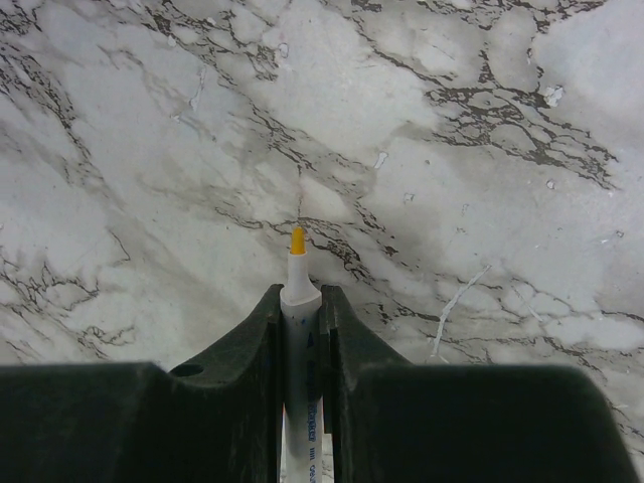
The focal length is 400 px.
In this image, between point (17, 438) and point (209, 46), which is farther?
point (209, 46)

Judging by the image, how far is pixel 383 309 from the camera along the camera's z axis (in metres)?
0.162

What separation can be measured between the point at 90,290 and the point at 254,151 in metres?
0.109

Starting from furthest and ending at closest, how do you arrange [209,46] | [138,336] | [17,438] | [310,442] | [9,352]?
[9,352] → [138,336] → [209,46] → [310,442] → [17,438]

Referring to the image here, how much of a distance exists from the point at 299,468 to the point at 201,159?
0.117m

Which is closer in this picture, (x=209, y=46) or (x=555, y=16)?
(x=555, y=16)

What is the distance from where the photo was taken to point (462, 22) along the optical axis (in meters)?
0.127

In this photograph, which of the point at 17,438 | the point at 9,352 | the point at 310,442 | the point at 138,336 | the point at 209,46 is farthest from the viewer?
the point at 9,352

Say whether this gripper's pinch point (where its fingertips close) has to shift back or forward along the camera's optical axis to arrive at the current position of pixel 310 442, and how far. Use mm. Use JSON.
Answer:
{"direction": "back", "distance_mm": 27}

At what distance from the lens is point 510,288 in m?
0.149

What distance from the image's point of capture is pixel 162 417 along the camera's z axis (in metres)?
0.034

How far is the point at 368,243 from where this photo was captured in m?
0.155

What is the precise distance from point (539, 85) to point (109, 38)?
15.8cm

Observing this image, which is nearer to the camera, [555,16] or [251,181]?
[555,16]

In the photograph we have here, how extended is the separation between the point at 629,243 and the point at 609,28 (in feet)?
0.231

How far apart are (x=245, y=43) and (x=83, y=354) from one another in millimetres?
171

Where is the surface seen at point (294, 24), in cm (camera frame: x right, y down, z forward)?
(-1.0, -7.6, 13.7)

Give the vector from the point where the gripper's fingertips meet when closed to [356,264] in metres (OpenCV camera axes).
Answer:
(0.020, -0.010, 0.009)

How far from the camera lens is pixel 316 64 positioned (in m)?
0.140

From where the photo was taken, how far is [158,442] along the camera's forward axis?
0.034 metres

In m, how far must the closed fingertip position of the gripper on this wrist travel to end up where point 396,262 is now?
0.037

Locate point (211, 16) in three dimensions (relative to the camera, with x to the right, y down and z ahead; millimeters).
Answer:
(-40, -82, 142)

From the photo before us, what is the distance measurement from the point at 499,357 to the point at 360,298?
0.197ft

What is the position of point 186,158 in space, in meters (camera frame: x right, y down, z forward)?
(-0.055, -0.034, 0.159)

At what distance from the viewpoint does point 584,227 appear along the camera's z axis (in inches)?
5.43

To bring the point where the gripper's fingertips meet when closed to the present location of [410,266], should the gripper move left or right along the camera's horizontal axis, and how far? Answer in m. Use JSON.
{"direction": "right", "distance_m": 0.040}

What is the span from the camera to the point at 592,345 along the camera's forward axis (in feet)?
0.490
